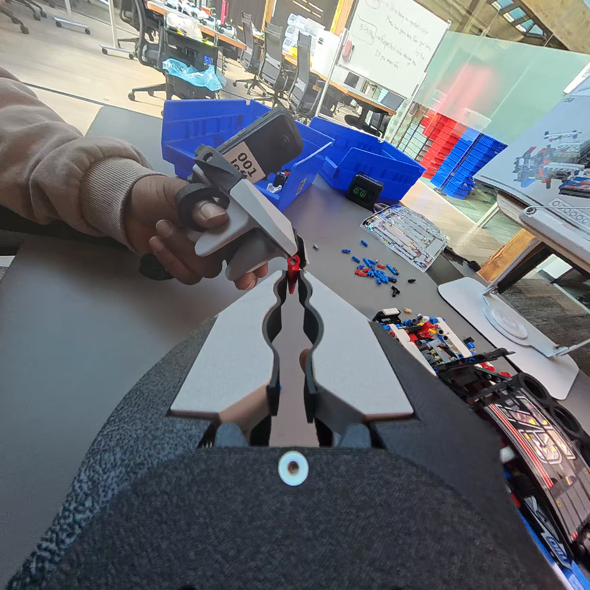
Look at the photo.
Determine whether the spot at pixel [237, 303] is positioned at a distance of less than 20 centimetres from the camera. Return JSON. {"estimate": true}
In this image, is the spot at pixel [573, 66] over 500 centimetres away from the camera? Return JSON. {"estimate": false}
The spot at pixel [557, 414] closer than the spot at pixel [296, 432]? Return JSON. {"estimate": false}
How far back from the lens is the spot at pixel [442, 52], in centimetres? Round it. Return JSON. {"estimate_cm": 416}
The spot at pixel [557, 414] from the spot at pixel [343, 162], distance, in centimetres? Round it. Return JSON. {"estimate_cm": 58}
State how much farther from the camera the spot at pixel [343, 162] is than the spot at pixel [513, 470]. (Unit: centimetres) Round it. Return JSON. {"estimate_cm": 40}
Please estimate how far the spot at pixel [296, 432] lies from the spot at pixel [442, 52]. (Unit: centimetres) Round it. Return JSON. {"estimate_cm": 627}
